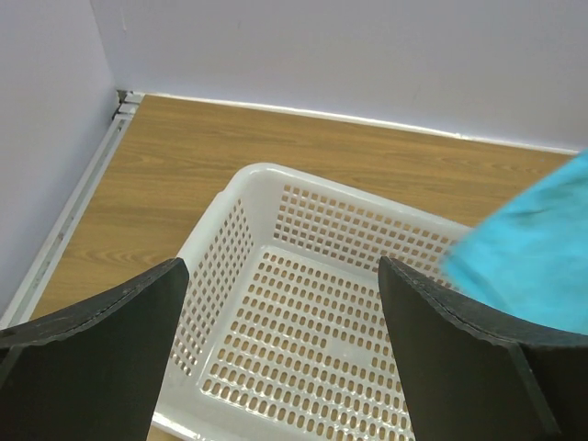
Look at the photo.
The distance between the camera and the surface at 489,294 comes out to 28cm.
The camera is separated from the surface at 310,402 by 35cm.
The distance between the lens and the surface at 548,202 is 27cm.
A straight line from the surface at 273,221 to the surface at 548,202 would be 27cm long.
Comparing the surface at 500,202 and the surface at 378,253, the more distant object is the surface at 500,202.
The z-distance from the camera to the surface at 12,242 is 41cm.
